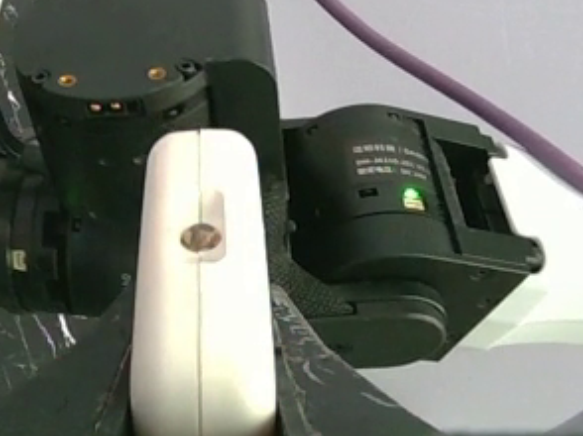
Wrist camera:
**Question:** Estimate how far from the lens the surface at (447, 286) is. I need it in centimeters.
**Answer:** 24.6 centimeters

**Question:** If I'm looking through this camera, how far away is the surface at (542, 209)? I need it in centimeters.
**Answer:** 26.6 centimeters

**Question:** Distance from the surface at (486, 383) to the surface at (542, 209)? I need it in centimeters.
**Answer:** 66.2 centimeters

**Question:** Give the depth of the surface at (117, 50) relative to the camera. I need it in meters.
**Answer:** 0.188 meters

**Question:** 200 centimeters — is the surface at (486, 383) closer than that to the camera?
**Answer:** Yes

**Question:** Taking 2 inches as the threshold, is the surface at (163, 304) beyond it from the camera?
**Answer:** Yes

